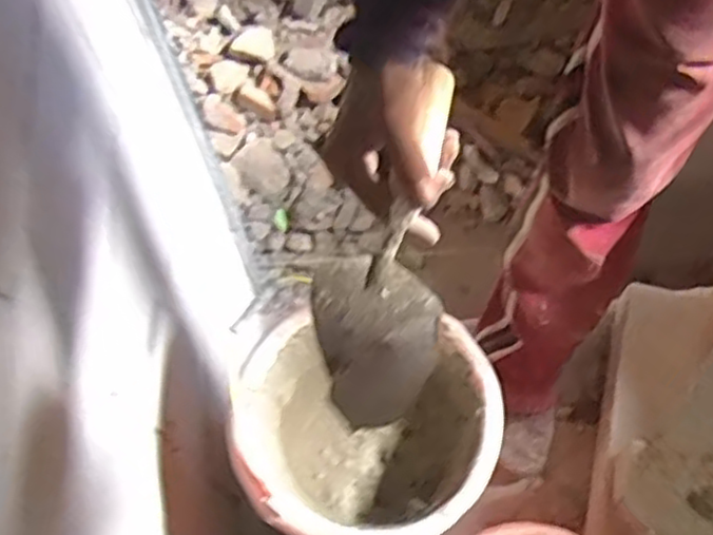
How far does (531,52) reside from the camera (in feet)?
7.284

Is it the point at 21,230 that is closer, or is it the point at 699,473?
the point at 699,473

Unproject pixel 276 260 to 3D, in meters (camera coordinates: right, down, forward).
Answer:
(-0.202, -0.016, 2.006)

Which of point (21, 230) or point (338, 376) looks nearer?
point (338, 376)

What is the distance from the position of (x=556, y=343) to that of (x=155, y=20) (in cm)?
73.7

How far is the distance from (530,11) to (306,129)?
0.748m

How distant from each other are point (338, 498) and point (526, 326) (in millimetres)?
302

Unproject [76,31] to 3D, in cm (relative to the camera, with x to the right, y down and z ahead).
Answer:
(-30.1, -25.5, 87.0)

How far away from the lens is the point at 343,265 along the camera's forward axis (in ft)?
1.684

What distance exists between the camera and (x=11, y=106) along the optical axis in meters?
0.646

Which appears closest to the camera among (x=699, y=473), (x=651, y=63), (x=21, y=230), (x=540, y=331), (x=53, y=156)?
(x=699, y=473)

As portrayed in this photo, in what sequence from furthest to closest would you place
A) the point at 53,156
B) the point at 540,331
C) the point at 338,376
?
the point at 540,331, the point at 53,156, the point at 338,376

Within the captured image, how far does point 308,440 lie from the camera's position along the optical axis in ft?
2.975

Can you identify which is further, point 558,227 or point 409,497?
point 409,497

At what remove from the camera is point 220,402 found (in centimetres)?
118.8

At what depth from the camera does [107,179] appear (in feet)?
2.884

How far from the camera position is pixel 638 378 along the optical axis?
95.0 cm

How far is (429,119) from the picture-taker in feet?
1.839

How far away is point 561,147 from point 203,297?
108.4 cm

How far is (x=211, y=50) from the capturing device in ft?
7.325

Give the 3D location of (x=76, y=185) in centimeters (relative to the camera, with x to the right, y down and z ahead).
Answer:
(-27.1, -7.9, 77.4)

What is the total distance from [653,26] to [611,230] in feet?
0.771

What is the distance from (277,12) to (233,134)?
63.3 cm
